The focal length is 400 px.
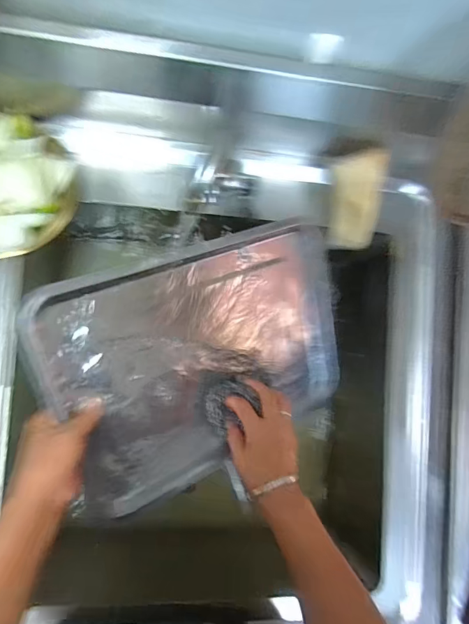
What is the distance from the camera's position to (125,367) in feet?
1.491

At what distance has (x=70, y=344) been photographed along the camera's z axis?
415 millimetres

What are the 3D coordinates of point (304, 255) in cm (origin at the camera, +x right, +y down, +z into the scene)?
(9.7, -7.8, 55.8)

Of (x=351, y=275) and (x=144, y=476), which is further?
(x=351, y=275)

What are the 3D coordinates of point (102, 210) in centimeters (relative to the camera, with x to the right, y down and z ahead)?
(-23.0, -17.7, 69.2)

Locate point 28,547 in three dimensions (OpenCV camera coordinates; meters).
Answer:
(-0.187, 0.214, 0.355)

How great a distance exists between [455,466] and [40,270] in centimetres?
70.0

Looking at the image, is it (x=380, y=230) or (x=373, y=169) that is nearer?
(x=373, y=169)

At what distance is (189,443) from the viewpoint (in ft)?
1.679

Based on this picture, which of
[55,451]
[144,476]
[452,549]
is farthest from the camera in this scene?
[452,549]

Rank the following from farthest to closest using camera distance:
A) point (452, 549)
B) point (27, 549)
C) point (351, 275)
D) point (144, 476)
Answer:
point (351, 275) → point (452, 549) → point (144, 476) → point (27, 549)

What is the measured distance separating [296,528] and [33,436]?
0.292 metres

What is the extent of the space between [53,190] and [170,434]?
327mm

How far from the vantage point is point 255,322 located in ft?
1.773

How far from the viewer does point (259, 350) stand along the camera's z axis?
549 mm

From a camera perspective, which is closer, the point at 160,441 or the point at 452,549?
the point at 160,441

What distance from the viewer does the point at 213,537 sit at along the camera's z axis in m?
0.740

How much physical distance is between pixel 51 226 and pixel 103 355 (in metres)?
0.168

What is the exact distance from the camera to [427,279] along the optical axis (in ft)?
1.872

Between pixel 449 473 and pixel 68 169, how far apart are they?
634 mm

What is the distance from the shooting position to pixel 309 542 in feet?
1.362

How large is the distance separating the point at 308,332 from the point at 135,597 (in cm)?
57.1

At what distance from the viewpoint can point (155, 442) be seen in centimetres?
48.5
